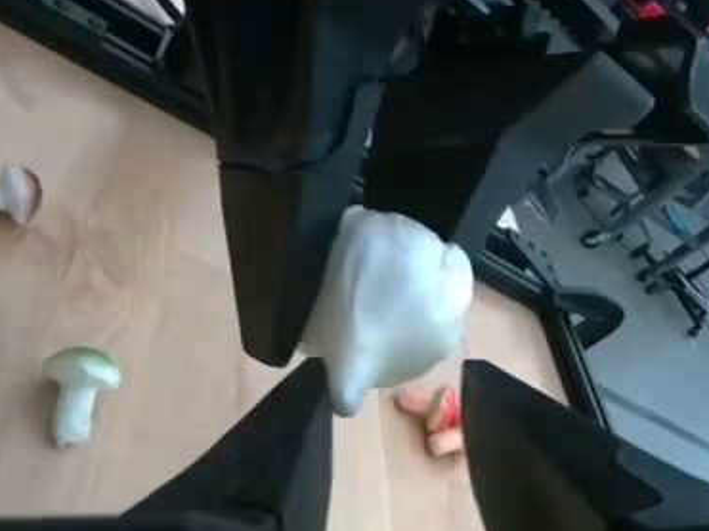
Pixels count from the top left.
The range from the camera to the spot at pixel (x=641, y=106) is 13 centimeters.
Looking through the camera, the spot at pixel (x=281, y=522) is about 6 centimeters away.
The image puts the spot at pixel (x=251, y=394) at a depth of 31 centimeters.
